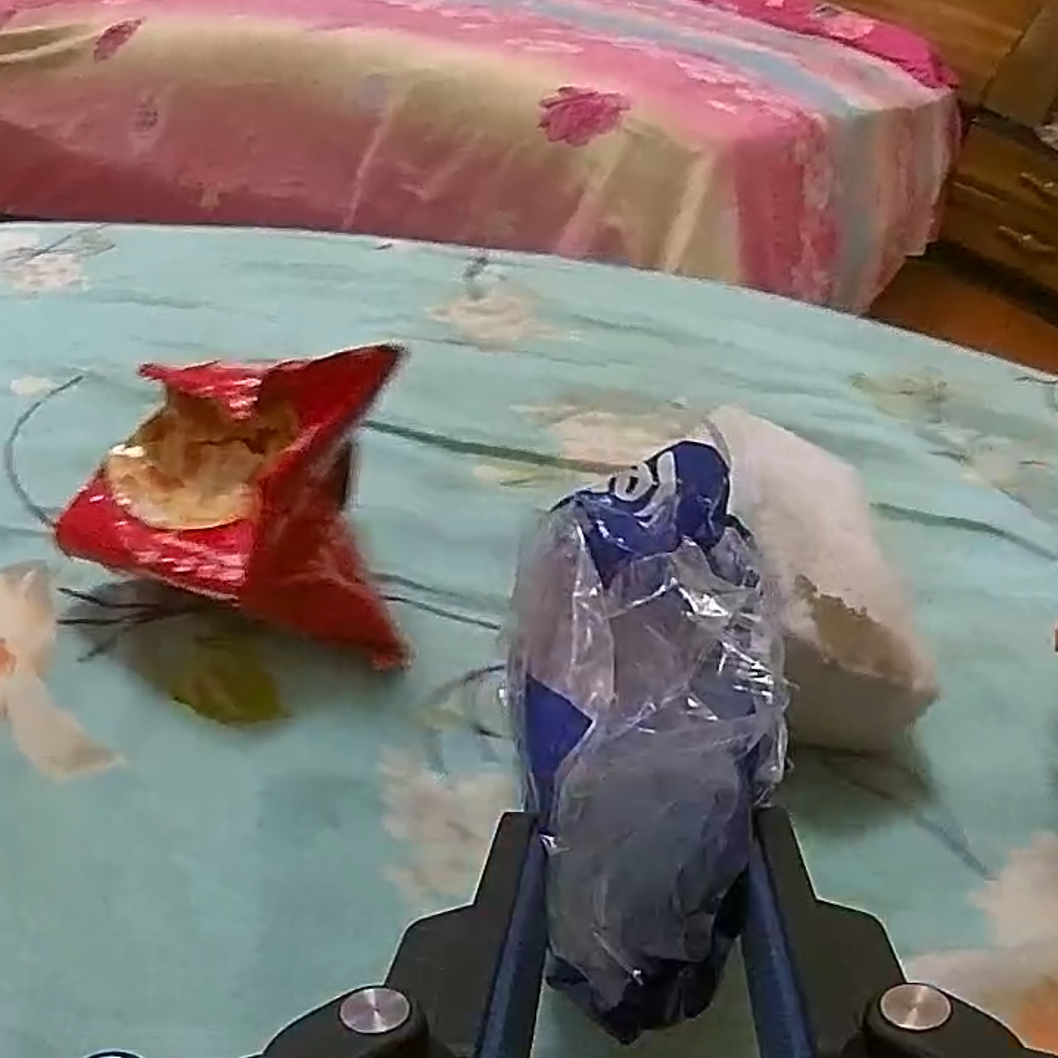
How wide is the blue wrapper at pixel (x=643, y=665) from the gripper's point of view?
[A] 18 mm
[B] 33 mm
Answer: B
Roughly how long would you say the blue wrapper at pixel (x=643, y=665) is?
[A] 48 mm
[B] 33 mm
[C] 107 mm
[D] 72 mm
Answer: D
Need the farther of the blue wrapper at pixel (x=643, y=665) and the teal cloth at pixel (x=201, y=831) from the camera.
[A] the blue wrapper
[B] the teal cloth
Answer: B
